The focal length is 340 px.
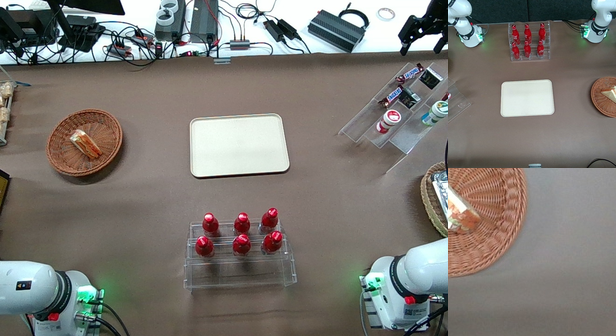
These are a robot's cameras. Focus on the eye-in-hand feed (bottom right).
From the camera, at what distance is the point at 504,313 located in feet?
2.34

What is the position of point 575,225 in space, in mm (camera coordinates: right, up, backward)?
(86, 53, -702)

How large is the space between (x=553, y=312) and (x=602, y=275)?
129mm

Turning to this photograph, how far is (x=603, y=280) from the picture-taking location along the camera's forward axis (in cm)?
73.3

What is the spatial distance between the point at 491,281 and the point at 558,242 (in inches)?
6.28

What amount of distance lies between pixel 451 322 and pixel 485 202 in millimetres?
265

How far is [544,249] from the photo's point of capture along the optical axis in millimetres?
701

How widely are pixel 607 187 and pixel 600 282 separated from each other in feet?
0.64

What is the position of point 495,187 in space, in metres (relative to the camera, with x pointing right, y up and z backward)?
(-0.071, 0.124, -0.647)

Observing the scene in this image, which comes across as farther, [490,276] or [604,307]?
[604,307]

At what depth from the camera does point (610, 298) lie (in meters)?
0.74

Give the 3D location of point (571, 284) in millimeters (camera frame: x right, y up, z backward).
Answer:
(81, -70, -724)

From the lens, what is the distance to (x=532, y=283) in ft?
2.33

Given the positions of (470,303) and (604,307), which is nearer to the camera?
(470,303)

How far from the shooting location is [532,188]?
0.67 meters

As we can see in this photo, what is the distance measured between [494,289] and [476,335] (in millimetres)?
112

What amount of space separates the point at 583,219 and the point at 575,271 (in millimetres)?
110

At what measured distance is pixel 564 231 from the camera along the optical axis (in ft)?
2.30

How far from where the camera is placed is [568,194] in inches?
27.07

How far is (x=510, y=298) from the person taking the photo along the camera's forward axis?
708 mm

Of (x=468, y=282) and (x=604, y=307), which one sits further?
(x=604, y=307)
